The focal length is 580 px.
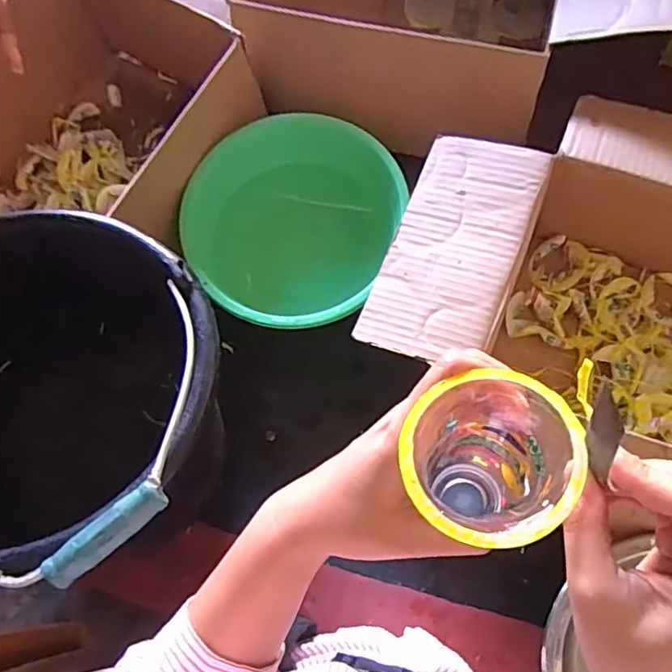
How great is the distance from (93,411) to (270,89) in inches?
15.90

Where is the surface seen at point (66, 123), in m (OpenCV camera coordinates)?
(-0.319, -0.244, 0.773)

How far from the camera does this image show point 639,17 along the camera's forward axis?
59.0 centimetres

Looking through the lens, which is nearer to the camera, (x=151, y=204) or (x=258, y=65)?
(x=151, y=204)

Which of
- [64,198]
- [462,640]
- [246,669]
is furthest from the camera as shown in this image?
[64,198]

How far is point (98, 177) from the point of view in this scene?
73.3 cm

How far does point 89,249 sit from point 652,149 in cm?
55.2

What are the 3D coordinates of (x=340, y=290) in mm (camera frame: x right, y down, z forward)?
(7, -43, 640)

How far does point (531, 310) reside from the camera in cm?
63.6

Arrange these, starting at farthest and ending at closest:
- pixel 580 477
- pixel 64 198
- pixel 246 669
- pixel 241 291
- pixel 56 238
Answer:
1. pixel 64 198
2. pixel 241 291
3. pixel 56 238
4. pixel 246 669
5. pixel 580 477

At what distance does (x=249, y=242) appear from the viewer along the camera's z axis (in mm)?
640

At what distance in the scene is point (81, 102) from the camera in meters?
0.80

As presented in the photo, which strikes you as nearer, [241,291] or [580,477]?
[580,477]

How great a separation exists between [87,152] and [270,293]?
0.950 ft

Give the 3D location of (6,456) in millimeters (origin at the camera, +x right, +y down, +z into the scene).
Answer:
(-304, 116, 550)

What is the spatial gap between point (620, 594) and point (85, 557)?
283 mm

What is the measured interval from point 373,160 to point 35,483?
1.514 feet

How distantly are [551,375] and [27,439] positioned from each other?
526mm

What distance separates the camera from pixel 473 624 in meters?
0.51

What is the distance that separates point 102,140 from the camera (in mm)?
759

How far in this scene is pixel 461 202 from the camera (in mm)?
572

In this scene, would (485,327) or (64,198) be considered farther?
(64,198)

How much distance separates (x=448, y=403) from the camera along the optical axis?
24.1 cm
